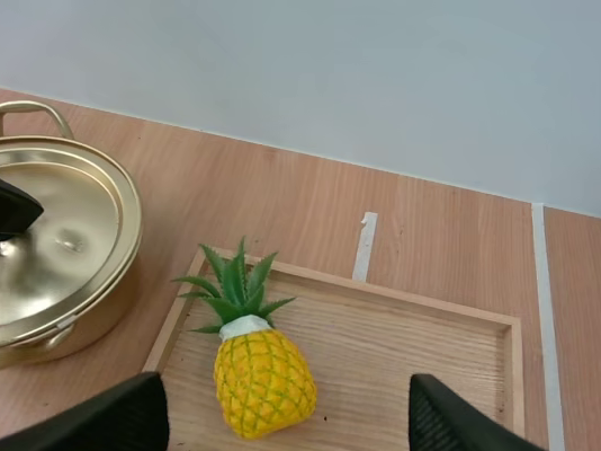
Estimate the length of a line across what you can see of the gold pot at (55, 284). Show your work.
Physical size ≈ 18.2 cm
Edges: (57, 112), (57, 356)
Size in the image = 356 - 112 = 244 px
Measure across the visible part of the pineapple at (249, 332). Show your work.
Physical size ≈ 11.0 cm
Edges: (225, 261), (282, 428)
Size in the image = √((282 - 225)² + (428 - 261)²) = 176 px
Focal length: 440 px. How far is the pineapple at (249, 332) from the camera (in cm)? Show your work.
Distance = focal length × physical size / size in the image = 440 × 11.0 / 176 = 27.5 cm
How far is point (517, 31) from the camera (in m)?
0.310
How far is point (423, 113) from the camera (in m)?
0.382
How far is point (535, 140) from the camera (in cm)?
38.4
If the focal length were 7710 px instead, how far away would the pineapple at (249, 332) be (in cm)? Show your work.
Distance = focal length × physical size / size in the image = 7710 × 11.0 / 176 = 481.9 cm
